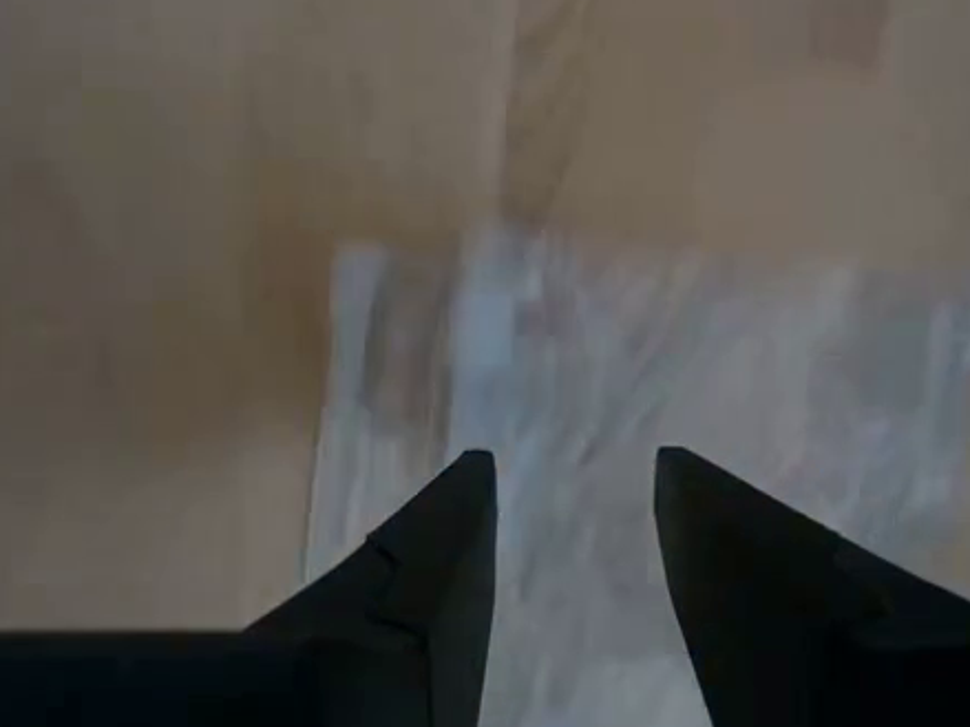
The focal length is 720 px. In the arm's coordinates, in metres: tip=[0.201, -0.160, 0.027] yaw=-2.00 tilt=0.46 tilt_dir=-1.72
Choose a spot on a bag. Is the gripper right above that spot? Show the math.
Bag: at (686, 390)
Where the gripper would land: (497, 419)
Gap right in the picture: about 0.044 m
Gap up in the picture: about 0.000 m
Picture right, in the arm's axes = (cos(yaw), sin(yaw)) = (cos(-2.00), sin(-2.00)) = (-0.416, -0.909)
Picture up, in the arm's axes = (-sin(yaw), cos(yaw)) = (0.909, -0.416)
Move = gap right * picture right + gap up * picture up = 0.044 * (-0.416, -0.909) + 0.000 * (0.909, -0.416) = (-0.018, -0.040) m
Target = tip + move = (0.201, -0.160) + (-0.018, -0.040) = (0.183, -0.200) m
Distance to move = sqrt((-0.018)^2 + (-0.040)^2) = 0.044 m
Lined up (within 0.02 m)? 0.044 >= 0.02, so no
